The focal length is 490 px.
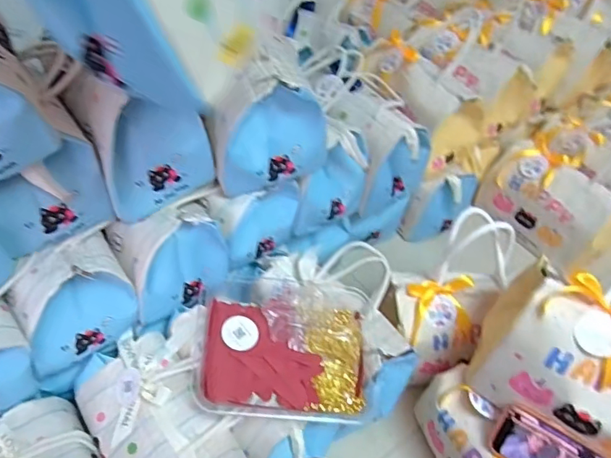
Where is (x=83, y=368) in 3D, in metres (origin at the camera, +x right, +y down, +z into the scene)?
(-0.330, 0.209, 0.710)

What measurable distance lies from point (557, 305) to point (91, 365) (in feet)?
2.123

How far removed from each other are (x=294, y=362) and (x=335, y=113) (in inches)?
18.08

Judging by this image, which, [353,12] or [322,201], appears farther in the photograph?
[353,12]

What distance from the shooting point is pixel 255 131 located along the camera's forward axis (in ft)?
2.253

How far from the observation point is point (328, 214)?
2.846 feet

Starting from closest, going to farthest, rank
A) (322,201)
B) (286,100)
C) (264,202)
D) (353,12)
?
(286,100), (264,202), (322,201), (353,12)

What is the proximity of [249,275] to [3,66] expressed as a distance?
504 mm

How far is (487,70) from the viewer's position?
3.499ft

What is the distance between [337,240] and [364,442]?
1.201ft

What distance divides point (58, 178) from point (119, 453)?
374 millimetres

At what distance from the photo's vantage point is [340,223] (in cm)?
96.9

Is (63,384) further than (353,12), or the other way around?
(353,12)

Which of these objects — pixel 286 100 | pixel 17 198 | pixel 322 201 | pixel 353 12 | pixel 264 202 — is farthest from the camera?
pixel 353 12

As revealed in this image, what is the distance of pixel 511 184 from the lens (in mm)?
1137

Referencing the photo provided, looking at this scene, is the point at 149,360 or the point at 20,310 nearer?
the point at 20,310

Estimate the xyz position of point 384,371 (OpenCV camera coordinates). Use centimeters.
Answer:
(11.6, 21.2, 74.6)

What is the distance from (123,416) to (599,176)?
3.346 ft

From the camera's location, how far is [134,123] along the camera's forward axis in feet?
2.009

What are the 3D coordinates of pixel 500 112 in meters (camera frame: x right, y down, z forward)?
(0.422, -0.254, 1.111)

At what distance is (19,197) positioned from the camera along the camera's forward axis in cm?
58.4

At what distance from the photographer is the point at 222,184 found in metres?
0.738

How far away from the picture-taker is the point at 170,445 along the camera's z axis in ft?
2.069
